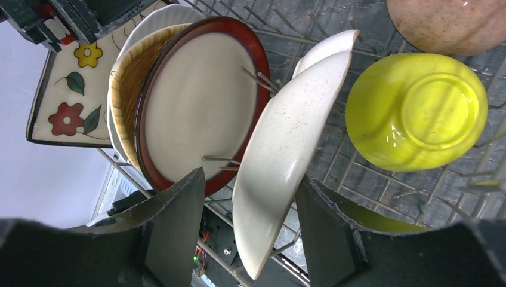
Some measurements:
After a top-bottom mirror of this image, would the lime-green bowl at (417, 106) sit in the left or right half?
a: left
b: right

b

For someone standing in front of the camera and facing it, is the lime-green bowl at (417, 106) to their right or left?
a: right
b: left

b

